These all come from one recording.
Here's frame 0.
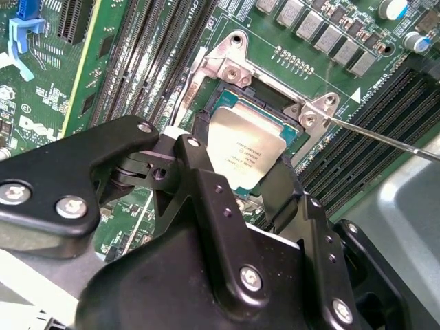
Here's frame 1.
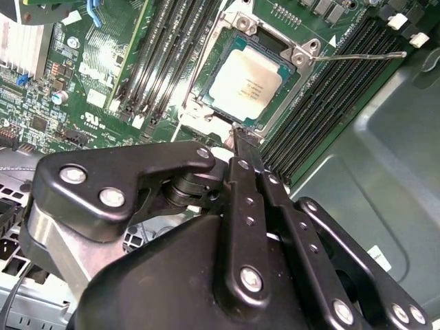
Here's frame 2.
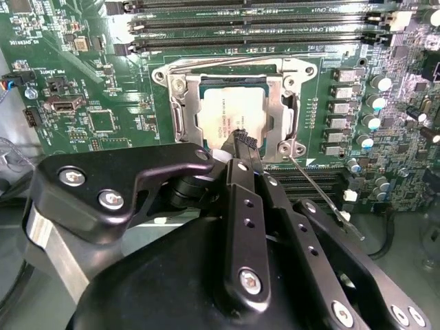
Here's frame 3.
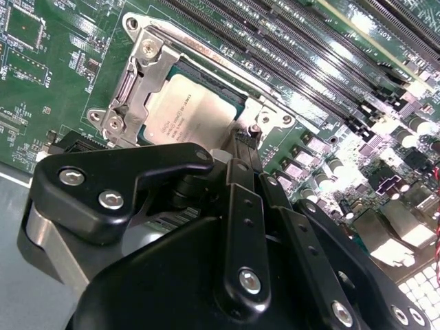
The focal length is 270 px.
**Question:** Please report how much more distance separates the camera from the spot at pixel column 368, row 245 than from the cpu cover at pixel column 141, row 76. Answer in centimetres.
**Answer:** 3.6 cm

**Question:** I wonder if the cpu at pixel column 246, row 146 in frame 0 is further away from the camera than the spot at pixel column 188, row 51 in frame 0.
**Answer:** Yes

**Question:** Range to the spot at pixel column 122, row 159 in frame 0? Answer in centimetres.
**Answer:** 9.6 cm

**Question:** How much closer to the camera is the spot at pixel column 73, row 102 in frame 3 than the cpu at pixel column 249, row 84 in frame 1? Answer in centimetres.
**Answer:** 4.4 cm

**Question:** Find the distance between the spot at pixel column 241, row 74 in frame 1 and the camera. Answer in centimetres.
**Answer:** 19.2 cm

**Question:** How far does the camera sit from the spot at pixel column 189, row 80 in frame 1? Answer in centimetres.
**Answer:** 20.2 cm

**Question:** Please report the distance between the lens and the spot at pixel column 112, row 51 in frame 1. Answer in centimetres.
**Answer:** 19.4 cm

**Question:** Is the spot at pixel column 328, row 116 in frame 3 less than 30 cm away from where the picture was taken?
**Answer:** Yes

